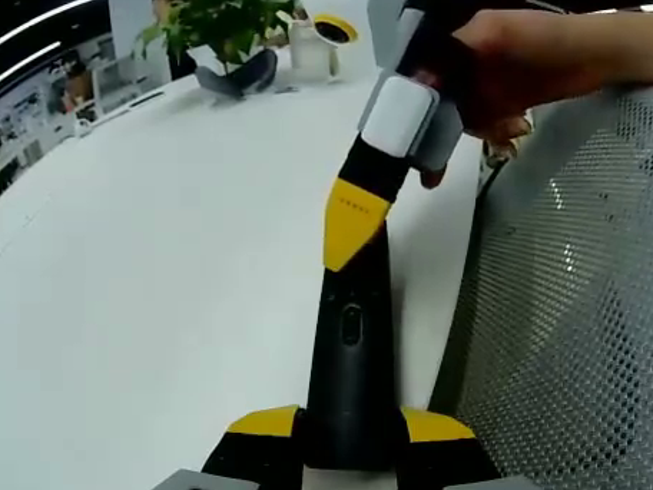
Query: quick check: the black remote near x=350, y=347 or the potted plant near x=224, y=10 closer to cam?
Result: The black remote.
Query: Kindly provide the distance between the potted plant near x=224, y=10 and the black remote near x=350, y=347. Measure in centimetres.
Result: 66.3cm.
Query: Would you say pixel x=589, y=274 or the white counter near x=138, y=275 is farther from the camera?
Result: The white counter near x=138, y=275.
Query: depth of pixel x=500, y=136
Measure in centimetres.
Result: 14.0cm.
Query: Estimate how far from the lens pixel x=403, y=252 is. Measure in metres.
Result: 0.198m.
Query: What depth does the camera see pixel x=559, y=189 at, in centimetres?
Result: 14.6cm.
